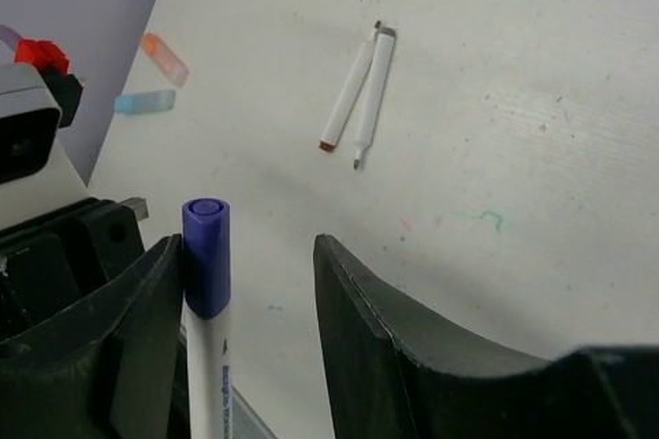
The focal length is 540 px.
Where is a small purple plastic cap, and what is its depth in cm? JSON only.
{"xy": [204, 215], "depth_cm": 13.5}
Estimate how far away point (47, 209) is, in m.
0.210
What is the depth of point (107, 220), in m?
0.206
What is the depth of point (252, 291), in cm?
47.0
